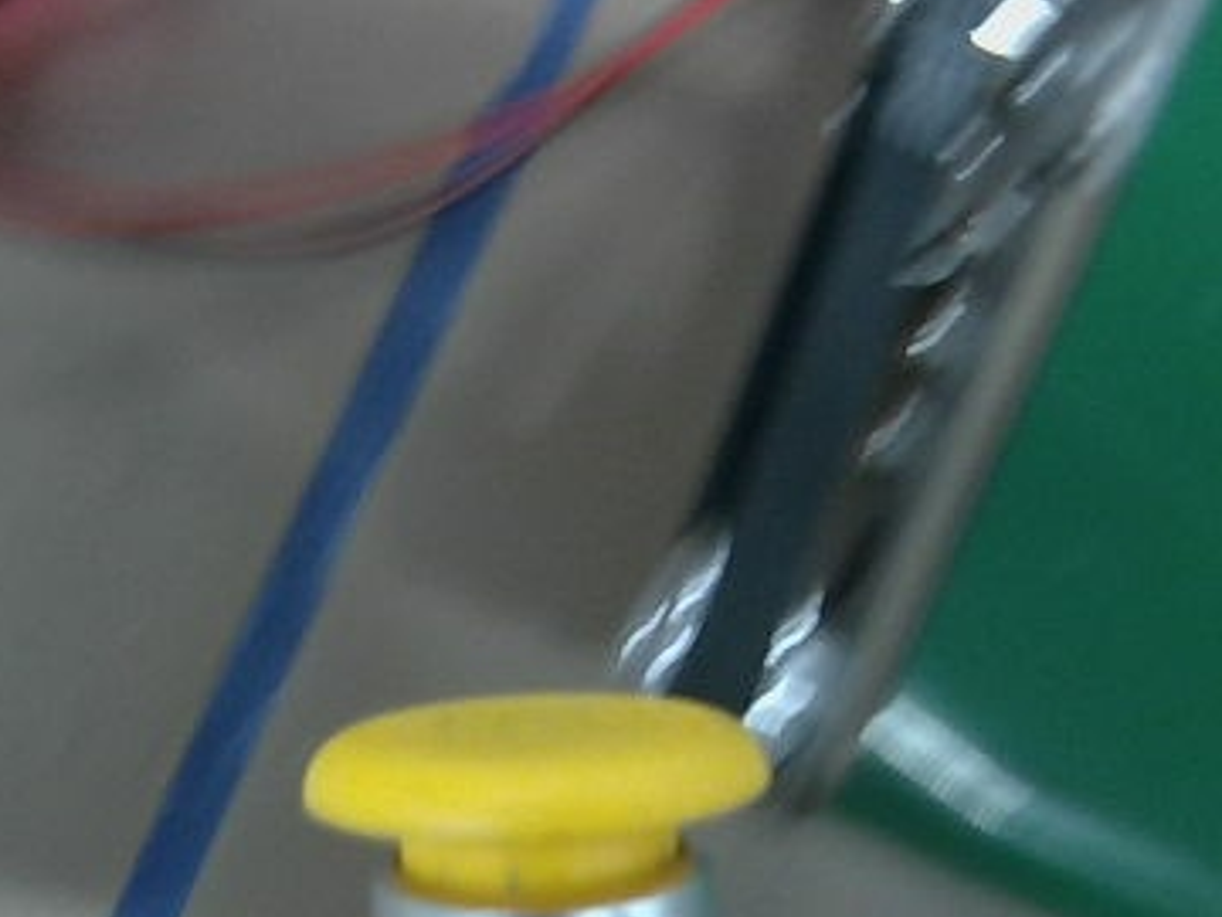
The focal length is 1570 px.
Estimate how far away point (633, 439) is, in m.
0.26
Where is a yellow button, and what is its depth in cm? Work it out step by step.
Pixel: (534, 796)
Edge pixels: (307, 801), (748, 801)
Size in pixels = 748 − 307 = 441 px
Actual size ≈ 3.7 cm
Distance = focal length × actual size ÷ size in pixels = 1570 × 3.7 ÷ 441 = 13.2 cm
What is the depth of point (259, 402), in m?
0.25
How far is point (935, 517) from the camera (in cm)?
18.7
